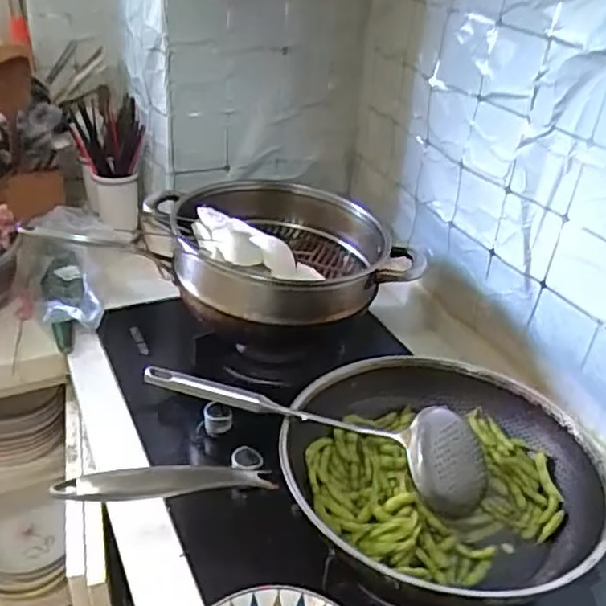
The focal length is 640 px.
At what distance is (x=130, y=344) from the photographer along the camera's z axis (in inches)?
40.62

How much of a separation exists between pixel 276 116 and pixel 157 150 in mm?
229

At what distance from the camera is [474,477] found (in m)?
0.699

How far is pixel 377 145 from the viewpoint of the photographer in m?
1.211

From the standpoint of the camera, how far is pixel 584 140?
791mm

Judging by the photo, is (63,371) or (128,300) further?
(128,300)

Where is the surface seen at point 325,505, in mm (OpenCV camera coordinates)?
(23, 210, 663)

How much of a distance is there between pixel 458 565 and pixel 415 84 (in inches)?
29.96

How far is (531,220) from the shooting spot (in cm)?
88.2

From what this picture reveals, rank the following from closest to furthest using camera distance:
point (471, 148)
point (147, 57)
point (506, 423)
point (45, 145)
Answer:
point (506, 423) → point (471, 148) → point (147, 57) → point (45, 145)

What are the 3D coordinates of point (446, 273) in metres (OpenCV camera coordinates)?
(0.237, -0.048, 1.057)

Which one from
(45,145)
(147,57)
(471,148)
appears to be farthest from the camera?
(45,145)

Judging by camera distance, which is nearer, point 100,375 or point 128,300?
point 100,375

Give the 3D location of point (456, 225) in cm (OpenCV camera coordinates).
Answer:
(24.3, -12.3, 101.4)

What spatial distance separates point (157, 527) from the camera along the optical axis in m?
0.722

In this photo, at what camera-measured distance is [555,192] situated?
0.834 metres

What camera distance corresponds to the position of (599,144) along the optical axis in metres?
0.776

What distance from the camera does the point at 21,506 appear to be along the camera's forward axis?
1351 millimetres

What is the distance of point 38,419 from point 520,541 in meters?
0.924

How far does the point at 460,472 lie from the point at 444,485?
0.090 ft

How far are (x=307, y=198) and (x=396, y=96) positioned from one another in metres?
0.260

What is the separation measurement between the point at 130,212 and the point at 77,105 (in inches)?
9.57

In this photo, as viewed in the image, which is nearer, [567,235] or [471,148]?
[567,235]
